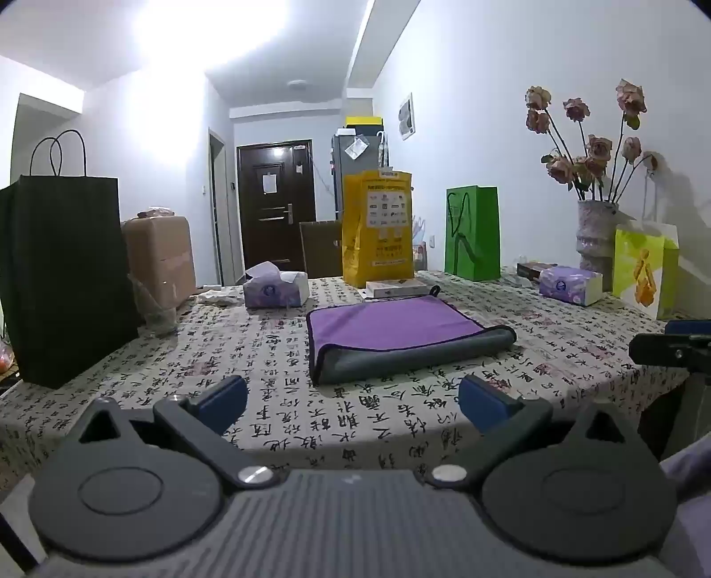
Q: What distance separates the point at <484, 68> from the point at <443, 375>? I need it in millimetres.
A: 1556
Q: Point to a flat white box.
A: <396, 288>
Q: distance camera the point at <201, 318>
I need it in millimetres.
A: 682
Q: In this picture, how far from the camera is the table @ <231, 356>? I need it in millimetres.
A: 485
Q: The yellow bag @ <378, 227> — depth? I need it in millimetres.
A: 839
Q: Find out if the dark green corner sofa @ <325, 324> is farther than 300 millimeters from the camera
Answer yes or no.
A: dark green corner sofa not found
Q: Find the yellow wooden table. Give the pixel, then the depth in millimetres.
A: not in view
